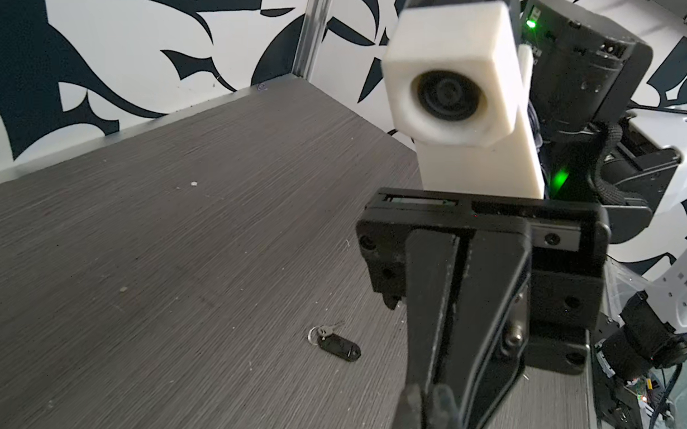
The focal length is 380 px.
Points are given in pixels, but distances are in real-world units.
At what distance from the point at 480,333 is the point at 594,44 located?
0.130 meters

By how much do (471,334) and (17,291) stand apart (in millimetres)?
422

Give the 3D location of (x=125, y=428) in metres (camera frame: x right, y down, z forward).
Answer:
(-0.163, 0.155, 0.343)

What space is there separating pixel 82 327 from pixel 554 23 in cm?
42.9

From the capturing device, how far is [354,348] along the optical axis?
437 millimetres

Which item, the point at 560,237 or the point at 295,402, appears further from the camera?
the point at 295,402

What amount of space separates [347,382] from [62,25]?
471 millimetres

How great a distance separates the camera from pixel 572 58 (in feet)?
0.497

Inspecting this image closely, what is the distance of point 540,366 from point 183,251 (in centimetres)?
40.8

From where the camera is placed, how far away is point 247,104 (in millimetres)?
712

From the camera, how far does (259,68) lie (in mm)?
792

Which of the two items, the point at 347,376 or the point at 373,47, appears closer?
the point at 347,376

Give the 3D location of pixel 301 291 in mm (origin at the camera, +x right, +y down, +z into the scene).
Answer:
(-44, 85, 471)

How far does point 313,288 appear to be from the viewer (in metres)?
0.480

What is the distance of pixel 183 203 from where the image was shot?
514 millimetres

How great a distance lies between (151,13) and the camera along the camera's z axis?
542 millimetres

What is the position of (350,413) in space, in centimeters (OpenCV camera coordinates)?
(1.2, 18.5, 38.9)

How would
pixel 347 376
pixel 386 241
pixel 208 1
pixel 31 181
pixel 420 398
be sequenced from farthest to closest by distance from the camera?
pixel 208 1 > pixel 31 181 > pixel 347 376 > pixel 386 241 > pixel 420 398

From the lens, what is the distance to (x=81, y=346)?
376 millimetres

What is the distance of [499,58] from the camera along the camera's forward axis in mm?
81

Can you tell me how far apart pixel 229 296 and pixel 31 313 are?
5.94 inches

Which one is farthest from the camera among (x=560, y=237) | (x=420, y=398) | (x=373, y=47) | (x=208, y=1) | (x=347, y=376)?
(x=373, y=47)
